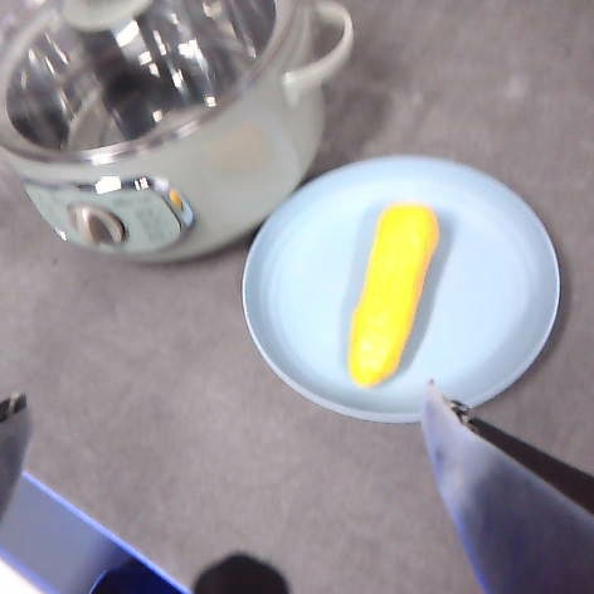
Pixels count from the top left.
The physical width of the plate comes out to 19.9 cm.
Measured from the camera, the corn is 35.5 cm away.
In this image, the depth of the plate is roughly 37.7 cm.
